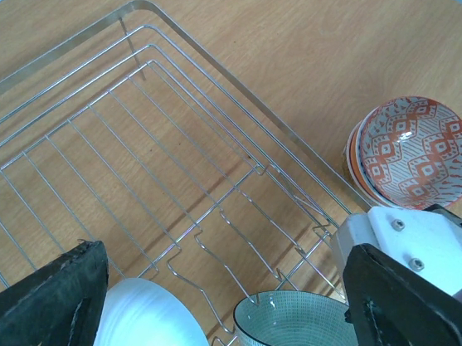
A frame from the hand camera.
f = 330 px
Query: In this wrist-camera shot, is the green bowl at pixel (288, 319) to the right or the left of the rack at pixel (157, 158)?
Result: right
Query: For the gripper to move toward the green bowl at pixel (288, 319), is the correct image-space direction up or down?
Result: down
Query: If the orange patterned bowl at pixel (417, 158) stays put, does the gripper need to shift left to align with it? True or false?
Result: false
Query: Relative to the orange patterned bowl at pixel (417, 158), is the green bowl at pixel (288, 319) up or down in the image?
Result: down
